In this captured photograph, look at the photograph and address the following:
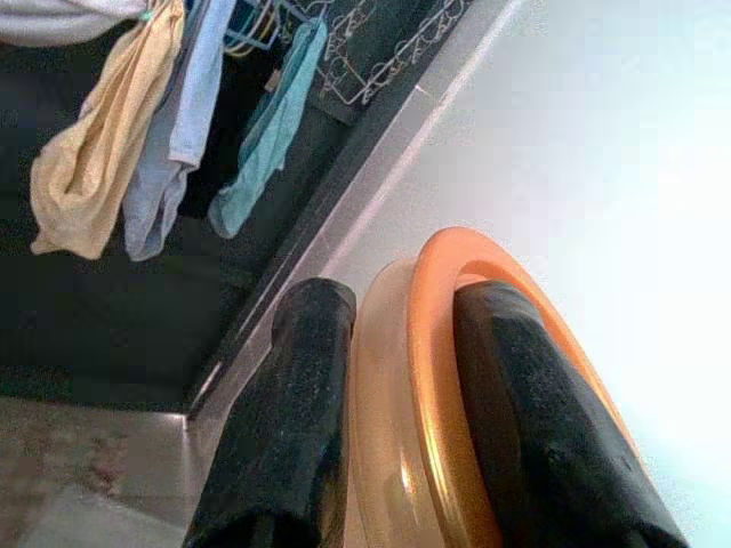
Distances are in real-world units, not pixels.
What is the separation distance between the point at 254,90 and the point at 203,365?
0.558 meters

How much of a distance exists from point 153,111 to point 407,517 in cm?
48.5

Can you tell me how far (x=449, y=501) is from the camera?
0.202 ft

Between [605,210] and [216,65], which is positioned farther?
[605,210]

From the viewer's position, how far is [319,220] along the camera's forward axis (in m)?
0.817

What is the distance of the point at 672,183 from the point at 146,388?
915 millimetres

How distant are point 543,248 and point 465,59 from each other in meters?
0.372

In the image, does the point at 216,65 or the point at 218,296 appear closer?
the point at 216,65

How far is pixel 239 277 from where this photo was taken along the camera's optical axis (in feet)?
2.725

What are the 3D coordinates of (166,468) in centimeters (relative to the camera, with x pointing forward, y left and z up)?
(87.3, 38.4, -36.8)

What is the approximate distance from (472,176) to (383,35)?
244 millimetres

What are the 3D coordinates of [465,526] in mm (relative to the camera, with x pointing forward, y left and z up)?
(60, -13, -33)

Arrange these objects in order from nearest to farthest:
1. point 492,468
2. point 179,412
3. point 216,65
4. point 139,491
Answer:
point 492,468 → point 216,65 → point 139,491 → point 179,412

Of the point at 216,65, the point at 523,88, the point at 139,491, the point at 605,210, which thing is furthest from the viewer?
the point at 139,491

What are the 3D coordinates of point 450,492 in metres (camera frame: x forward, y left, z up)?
(0.062, -0.011, -0.029)

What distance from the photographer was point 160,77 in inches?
15.87

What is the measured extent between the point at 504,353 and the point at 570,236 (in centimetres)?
50.8

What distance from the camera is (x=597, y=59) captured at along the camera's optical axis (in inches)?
22.67

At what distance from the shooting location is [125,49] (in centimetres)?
39.4

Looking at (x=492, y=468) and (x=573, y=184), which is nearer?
(x=492, y=468)

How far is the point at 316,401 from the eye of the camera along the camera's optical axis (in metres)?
0.061

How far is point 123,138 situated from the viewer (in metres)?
0.417

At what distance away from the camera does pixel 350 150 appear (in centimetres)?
76.4
